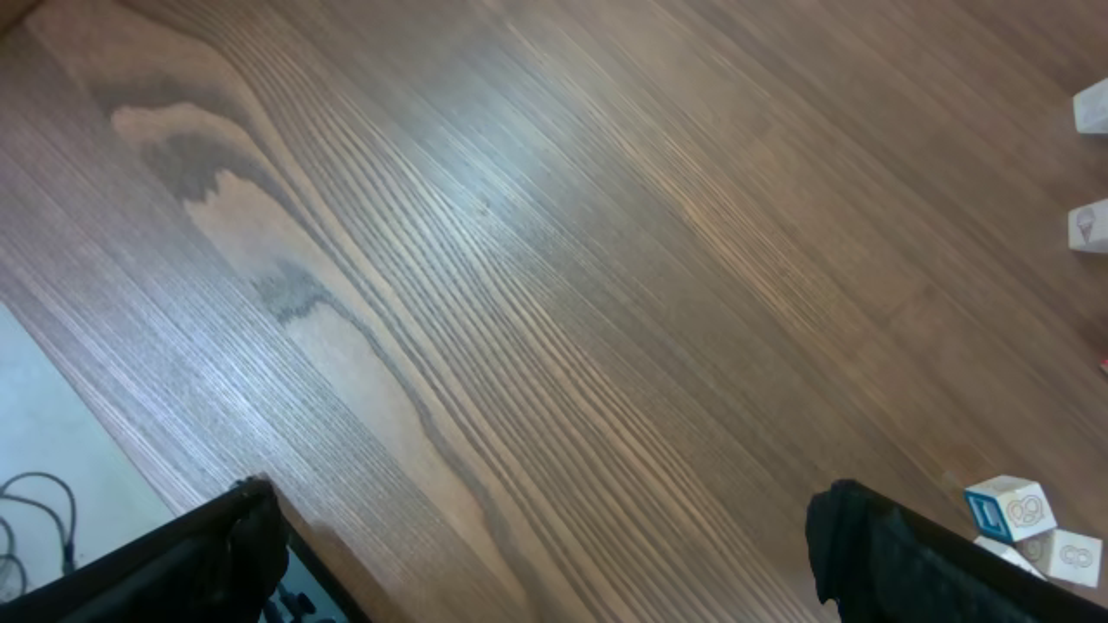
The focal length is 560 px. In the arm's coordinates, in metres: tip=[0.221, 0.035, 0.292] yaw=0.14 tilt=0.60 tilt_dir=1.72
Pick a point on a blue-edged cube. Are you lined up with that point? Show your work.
Blue-edged cube: pixel (1010, 507)
Going straight down, the gripper lands at: (555, 422)
Offset right in the image ~ 0.293 m
Offset up in the image ~ -0.050 m
Image right, in the arm's axes = (cos(yaw), sin(yaw)) = (cos(0.14), sin(0.14)) = (0.990, 0.140)
Image up, in the arm's axes = (-sin(yaw), cos(yaw)) = (-0.140, 0.990)
Move = offset right * image right + offset up * image up = 0.293 * (0.990, 0.140) + (-0.050) * (-0.140, 0.990) = (0.297, -0.008) m
Goal = tip + move = (0.221, 0.035) + (0.297, -0.008) = (0.518, 0.027) m
Distance to move = sqrt(0.297**2 + (-0.008)**2) = 0.297 m
Lined up (within 0.02 m)? 0.297 >= 0.02, so no
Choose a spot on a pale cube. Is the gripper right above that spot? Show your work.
Pale cube: pixel (1063, 552)
Going straight down, the gripper lands at: (555, 422)
Offset right in the image ~ 0.325 m
Offset up in the image ~ -0.077 m
Image right, in the arm's axes = (cos(yaw), sin(yaw)) = (cos(0.14), sin(0.14)) = (0.990, 0.140)
Image up, in the arm's axes = (-sin(yaw), cos(yaw)) = (-0.140, 0.990)
Move = offset right * image right + offset up * image up = 0.325 * (0.990, 0.140) + (-0.077) * (-0.140, 0.990) = (0.333, -0.031) m
Goal = tip + move = (0.221, 0.035) + (0.333, -0.031) = (0.554, 0.004) m
Distance to move = sqrt(0.333**2 + (-0.031)**2) = 0.334 m
Lined up (within 0.02 m)? 0.334 >= 0.02, so no
